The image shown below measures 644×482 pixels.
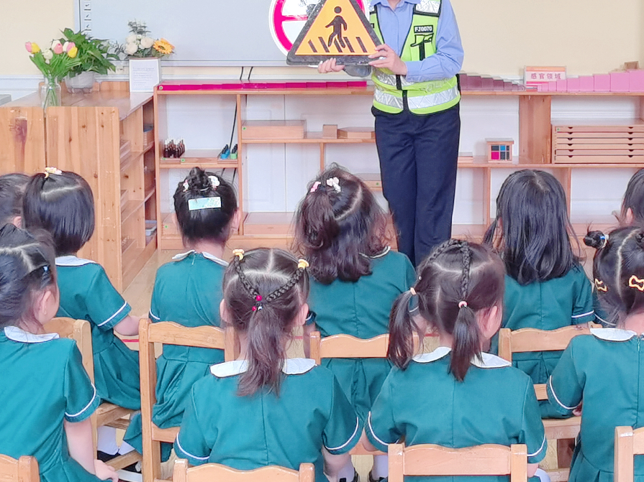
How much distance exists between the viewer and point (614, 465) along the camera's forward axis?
2520 millimetres

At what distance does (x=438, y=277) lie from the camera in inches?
96.6

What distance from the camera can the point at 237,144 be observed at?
266 inches

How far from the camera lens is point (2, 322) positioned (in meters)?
2.59

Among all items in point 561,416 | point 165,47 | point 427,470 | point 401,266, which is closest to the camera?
point 427,470

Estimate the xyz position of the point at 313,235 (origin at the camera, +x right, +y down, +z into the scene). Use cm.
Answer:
(-2, -2, 319)

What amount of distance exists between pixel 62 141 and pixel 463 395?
3.32 metres

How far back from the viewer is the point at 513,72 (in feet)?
21.8

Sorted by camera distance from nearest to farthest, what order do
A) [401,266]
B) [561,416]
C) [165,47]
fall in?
[561,416] → [401,266] → [165,47]

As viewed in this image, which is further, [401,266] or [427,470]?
[401,266]

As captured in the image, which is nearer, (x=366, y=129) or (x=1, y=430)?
(x=1, y=430)

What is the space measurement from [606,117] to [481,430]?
14.5 ft

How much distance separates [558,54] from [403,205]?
2063mm

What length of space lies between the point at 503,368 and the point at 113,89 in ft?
13.9

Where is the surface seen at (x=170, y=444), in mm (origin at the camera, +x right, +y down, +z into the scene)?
(-382, 517, 3423)

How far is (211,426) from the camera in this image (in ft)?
8.20

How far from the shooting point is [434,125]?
484 cm

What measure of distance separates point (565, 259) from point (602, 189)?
363 cm

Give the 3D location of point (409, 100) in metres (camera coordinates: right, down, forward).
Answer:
(0.32, -0.52, 4.78)

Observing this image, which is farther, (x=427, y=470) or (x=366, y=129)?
(x=366, y=129)

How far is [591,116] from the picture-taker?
663 centimetres

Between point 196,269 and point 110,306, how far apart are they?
12.7 inches

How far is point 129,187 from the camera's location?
6.17 m
